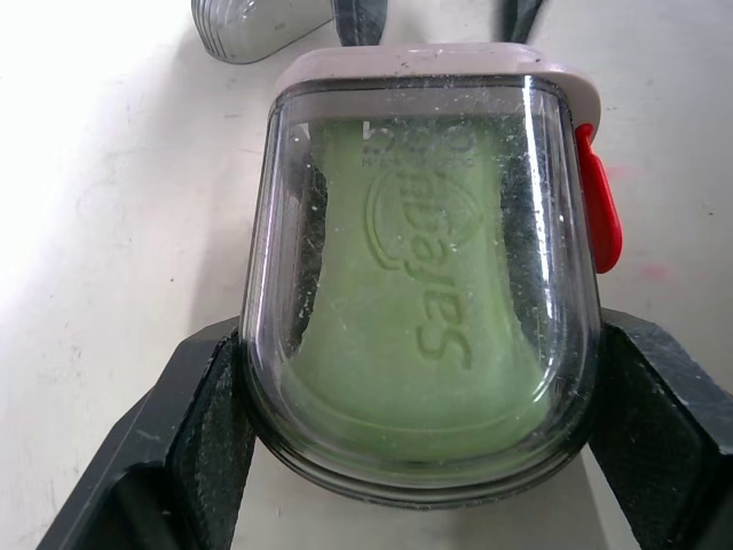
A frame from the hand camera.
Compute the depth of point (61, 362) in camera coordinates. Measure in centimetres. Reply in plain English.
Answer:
Roughly 12.4 centimetres from the viewpoint.
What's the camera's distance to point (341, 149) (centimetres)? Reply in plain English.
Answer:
Approximately 8.8 centimetres.
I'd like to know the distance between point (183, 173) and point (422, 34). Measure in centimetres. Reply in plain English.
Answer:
It comes to 10.9 centimetres.
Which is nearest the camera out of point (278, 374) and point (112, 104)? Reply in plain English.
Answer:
point (278, 374)
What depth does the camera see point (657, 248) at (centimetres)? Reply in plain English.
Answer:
11.5 centimetres or so.
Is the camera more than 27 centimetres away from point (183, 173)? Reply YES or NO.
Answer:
NO
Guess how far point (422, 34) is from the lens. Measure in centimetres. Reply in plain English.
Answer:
Point (422, 34) sits about 18.0 centimetres away.
